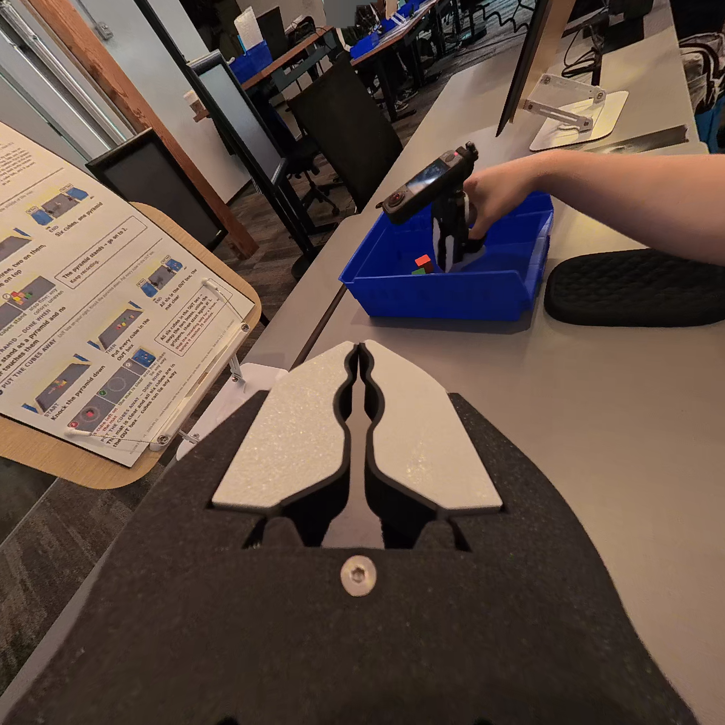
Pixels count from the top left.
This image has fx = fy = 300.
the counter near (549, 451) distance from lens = 32.8 centimetres.
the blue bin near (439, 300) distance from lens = 46.8 centimetres.
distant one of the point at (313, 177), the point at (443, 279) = The point at (313, 177).
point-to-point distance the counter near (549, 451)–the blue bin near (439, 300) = 25.1 centimetres.
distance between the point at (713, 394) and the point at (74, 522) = 263.0 centimetres.
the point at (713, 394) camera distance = 29.9 centimetres.
